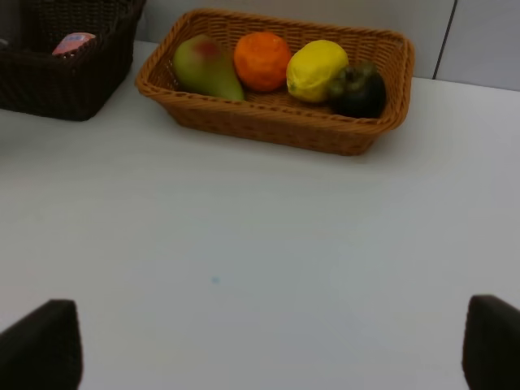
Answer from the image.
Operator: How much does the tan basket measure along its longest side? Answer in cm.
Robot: Approximately 29.6 cm
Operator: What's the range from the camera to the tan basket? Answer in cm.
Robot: Approximately 50.2 cm
